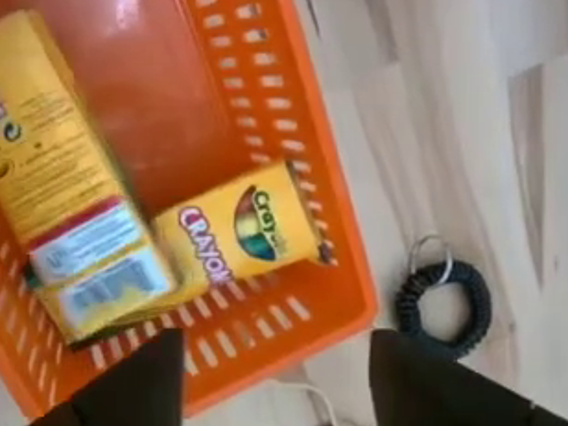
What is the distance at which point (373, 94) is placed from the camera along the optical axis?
246 millimetres

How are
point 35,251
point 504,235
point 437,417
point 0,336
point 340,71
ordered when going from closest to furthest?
point 437,417 → point 0,336 → point 35,251 → point 340,71 → point 504,235

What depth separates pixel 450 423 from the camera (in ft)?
0.25

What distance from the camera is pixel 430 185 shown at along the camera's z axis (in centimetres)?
26.8

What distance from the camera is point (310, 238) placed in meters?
0.20

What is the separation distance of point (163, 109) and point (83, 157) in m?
0.04

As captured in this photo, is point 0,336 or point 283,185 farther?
point 283,185

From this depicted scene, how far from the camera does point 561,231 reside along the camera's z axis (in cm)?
30.4

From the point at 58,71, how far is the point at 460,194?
0.585 feet

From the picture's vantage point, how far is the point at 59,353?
194 millimetres

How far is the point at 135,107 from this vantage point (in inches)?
8.16

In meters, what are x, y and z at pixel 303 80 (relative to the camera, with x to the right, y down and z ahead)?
(0.005, -0.037, 0.172)

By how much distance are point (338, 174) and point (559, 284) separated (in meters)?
0.18

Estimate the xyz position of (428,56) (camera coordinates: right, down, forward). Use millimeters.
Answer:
(57, -63, 252)

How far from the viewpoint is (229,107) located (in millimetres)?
216

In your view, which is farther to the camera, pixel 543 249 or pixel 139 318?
pixel 543 249

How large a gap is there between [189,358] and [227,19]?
0.361 feet

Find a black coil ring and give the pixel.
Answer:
(445,307)
